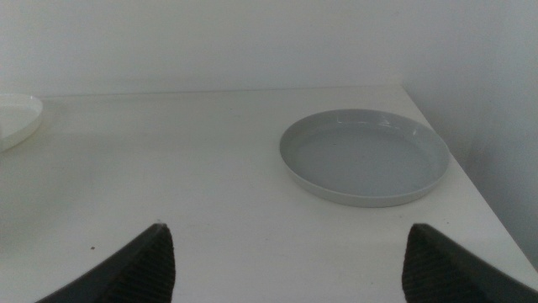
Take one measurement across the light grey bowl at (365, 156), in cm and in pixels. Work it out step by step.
Actual size ≈ 17.8 cm
Edges: (282, 158), (449, 158)
Apparent size = 449 − 282 = 167 px
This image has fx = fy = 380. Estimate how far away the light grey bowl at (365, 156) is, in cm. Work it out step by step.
Depth = focal length × actual size ÷ apparent size = 380 × 17.8 ÷ 167 = 40.5 cm
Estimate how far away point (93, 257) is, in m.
0.324
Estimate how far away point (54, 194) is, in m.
0.397
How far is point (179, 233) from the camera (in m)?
0.347
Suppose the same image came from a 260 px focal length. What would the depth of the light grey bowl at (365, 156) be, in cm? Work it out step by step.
Depth = focal length × actual size ÷ apparent size = 260 × 17.8 ÷ 167 = 27.7 cm
